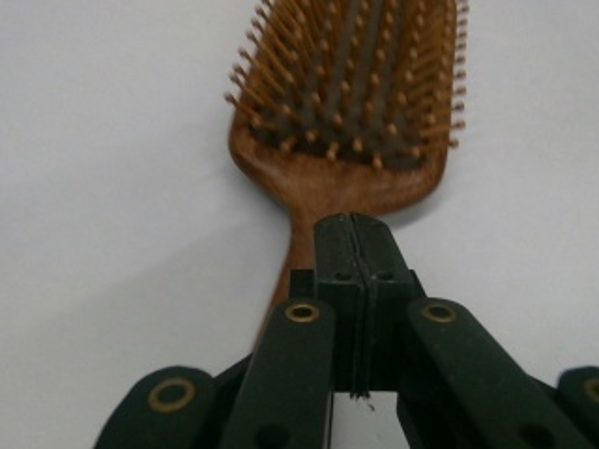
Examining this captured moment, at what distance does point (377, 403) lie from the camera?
12.9 cm

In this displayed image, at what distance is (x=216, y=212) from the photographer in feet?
0.506

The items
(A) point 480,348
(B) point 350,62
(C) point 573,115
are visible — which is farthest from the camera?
(C) point 573,115

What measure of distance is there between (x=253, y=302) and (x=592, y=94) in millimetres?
179

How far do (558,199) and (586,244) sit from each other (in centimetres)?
2.0

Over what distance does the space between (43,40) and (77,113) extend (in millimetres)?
50

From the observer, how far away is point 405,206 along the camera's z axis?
0.475 feet

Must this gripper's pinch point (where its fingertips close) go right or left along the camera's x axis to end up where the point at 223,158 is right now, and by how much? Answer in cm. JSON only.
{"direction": "left", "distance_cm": 4.3}

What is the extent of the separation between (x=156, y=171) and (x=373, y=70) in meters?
0.092

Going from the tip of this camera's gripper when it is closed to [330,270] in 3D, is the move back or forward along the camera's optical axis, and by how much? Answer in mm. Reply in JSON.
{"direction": "back", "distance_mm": 32}

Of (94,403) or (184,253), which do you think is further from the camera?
(184,253)

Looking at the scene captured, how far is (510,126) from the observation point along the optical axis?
17.4cm

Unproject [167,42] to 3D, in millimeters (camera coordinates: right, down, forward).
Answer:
(-62, -87, 192)

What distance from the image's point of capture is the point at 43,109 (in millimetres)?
173

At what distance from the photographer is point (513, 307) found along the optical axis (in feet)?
0.462

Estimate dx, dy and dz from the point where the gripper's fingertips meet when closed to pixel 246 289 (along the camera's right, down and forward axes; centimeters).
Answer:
(-3.0, 1.6, 3.0)

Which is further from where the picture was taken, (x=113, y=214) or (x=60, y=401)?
(x=113, y=214)

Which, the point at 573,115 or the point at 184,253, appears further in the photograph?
the point at 573,115

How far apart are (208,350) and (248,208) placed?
53 mm

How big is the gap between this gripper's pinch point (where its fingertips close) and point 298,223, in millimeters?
29

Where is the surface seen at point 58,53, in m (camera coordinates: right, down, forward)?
(-0.111, -0.079, 0.188)

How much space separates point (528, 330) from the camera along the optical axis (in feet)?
0.452

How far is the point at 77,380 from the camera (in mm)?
129

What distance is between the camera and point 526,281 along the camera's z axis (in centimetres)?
14.5

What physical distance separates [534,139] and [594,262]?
57mm

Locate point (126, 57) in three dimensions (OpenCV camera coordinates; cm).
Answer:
(-8.0, -7.8, 18.7)

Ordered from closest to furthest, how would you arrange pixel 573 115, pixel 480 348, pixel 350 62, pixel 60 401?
pixel 480 348
pixel 60 401
pixel 350 62
pixel 573 115
